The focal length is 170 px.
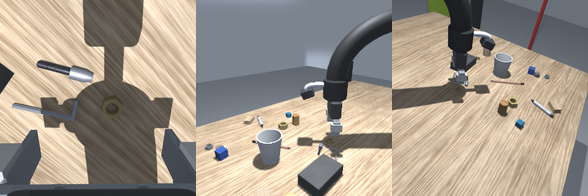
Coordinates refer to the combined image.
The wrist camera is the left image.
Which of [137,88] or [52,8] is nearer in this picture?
[52,8]

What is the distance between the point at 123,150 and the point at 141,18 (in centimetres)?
13.6

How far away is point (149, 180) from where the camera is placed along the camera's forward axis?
20.9 cm

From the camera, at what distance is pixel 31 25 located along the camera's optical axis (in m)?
0.15

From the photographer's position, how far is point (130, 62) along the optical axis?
6.14 inches

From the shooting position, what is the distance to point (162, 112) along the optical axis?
0.17 metres

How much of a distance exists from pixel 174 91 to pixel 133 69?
4.7 centimetres

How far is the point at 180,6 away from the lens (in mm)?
137

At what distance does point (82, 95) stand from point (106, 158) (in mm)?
82

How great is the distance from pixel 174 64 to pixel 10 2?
150 mm

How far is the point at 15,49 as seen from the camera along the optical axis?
156 millimetres

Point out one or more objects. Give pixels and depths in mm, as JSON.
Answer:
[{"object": "nut", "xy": [113, 112], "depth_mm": 169}, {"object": "hex key", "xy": [51, 113], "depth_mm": 174}, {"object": "plug", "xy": [71, 72], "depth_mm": 150}]

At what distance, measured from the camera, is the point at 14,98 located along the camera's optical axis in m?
0.17

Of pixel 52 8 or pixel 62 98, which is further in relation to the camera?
pixel 62 98

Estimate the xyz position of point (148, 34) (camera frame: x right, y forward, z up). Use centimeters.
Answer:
(4.3, 14.7, 5.4)

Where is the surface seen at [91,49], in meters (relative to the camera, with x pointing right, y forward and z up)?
(-0.006, 0.153, 0.043)

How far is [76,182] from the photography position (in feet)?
0.70
